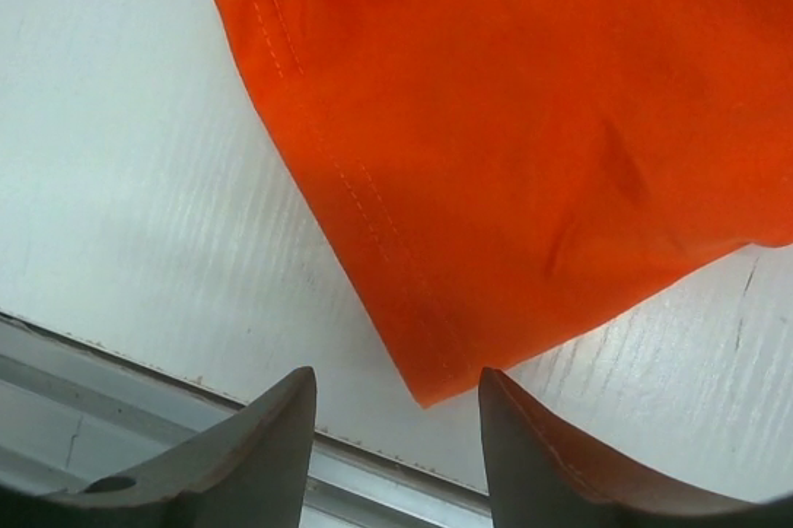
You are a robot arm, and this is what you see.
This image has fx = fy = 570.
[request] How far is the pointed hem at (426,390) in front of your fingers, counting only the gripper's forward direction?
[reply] 0.5 in.
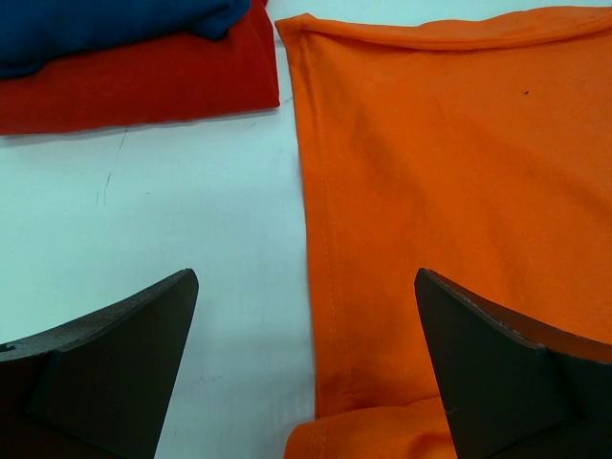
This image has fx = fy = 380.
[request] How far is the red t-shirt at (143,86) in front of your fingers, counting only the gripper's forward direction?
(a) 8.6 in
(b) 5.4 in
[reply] (b)
